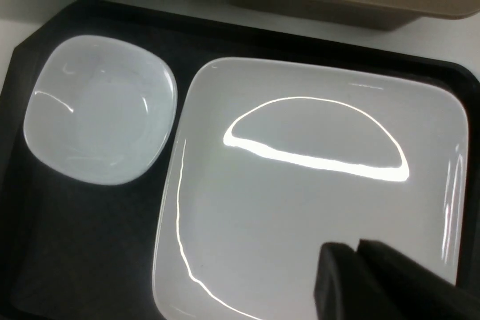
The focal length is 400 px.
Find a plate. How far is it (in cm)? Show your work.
Pixel: (321, 154)
Opposite edges: (166, 185), (462, 212)
Size in the image = √((462 − 166)² + (212 − 185)²) = 297 px
Actual size ≈ 25.2 cm
Distance from the camera = focal length × actual size / size in the image = 400 × 25.2 / 297 = 33.9 cm
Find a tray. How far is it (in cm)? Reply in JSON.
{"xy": [58, 232], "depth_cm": 36.4}
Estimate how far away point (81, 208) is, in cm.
36.6
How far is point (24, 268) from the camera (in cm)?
36.1
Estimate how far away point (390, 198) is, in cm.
34.7
